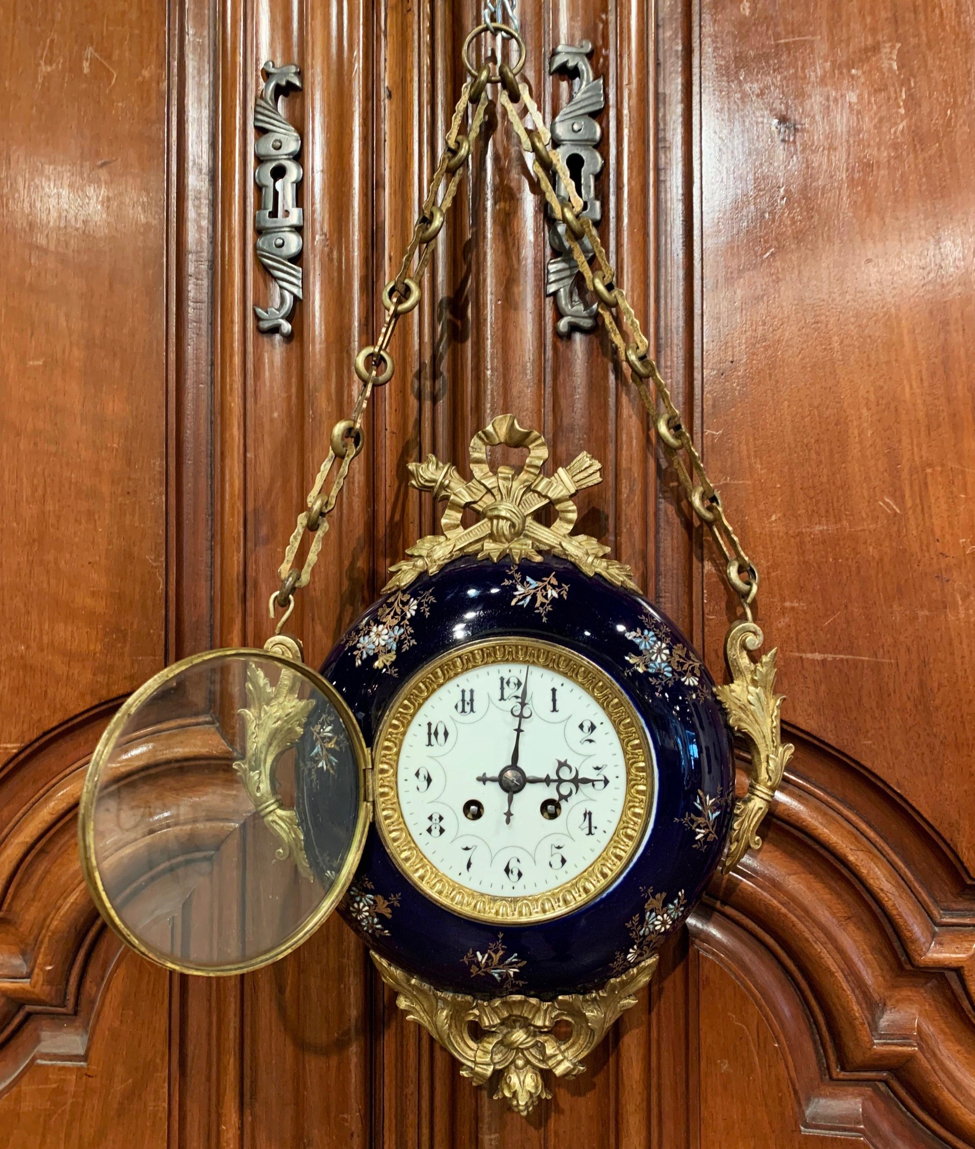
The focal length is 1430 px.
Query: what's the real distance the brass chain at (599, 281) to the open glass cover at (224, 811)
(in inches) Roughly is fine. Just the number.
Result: 13
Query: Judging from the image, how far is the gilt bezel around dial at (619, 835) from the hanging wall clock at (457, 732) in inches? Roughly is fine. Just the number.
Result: 4
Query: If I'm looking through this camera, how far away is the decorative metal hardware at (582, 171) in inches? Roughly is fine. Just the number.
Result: 31
